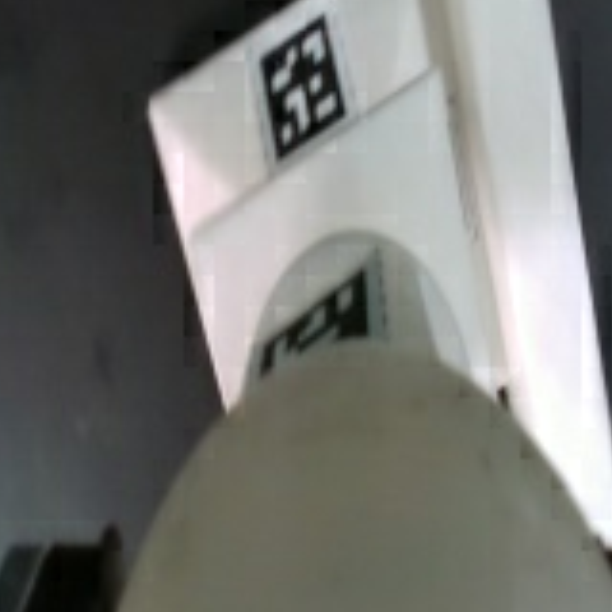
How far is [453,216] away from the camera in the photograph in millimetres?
132

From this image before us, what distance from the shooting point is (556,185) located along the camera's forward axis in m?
0.158

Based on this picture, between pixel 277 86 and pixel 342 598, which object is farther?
pixel 277 86

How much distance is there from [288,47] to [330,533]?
11.5 centimetres

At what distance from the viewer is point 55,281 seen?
19.2 centimetres

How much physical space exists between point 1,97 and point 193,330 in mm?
69

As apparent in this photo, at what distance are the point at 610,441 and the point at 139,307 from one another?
143 mm

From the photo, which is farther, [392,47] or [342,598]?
[392,47]

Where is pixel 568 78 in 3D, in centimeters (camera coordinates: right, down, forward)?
(8.1, -3.9, 18.5)

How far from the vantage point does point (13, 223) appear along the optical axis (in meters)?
0.189

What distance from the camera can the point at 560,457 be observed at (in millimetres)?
173

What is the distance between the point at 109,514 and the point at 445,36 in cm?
13.9

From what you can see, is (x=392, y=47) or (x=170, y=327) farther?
(x=170, y=327)

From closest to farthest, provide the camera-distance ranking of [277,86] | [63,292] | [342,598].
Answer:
[342,598] < [277,86] < [63,292]

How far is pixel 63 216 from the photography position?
0.189 m

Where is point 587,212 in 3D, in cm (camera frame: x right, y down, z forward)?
(9.0, -1.7, 19.2)

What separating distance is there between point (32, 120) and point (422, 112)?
12.2 centimetres

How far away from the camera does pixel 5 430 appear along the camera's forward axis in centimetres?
20.0

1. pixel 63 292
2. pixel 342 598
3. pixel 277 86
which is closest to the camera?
pixel 342 598

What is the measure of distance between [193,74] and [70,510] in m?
0.096

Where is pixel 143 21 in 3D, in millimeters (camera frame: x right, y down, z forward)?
(-48, -48, 179)

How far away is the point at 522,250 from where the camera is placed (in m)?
0.161

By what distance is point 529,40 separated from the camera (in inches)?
5.97
